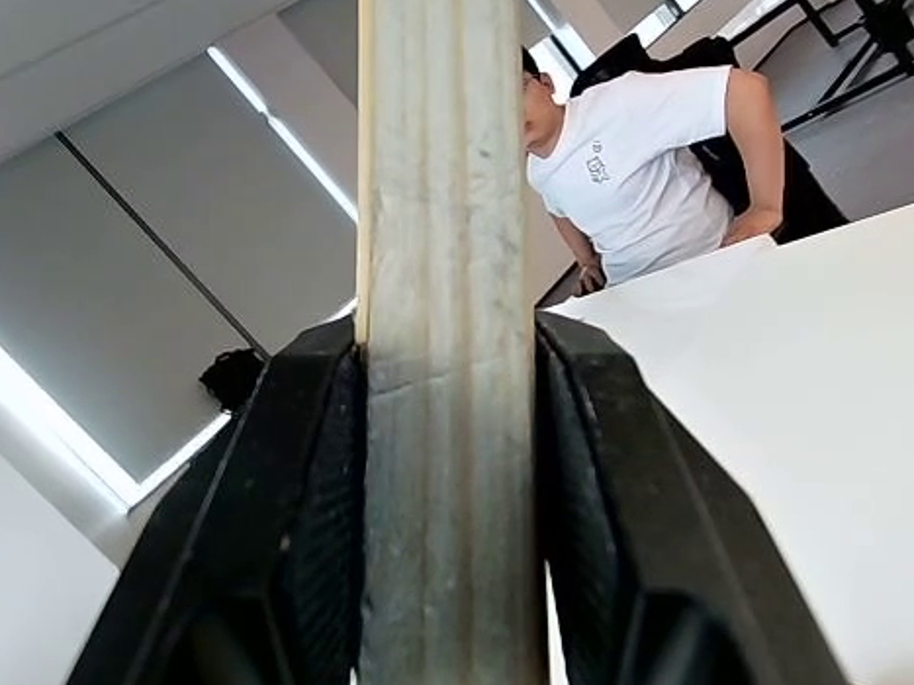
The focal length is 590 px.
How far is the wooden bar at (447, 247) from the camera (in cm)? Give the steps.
Real size ≈ 2.3 cm
Opposite edges: (358, 249), (520, 247)
Size in pixels = sqrt((520 - 358)^2 + (249 - 247)^2) = 162 px
Depth = focal length * real size / size in pixels = 590 * 2.3 / 162 = 8.4 cm
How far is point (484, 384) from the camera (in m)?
0.08
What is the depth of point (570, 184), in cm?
137.2
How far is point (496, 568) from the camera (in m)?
0.07
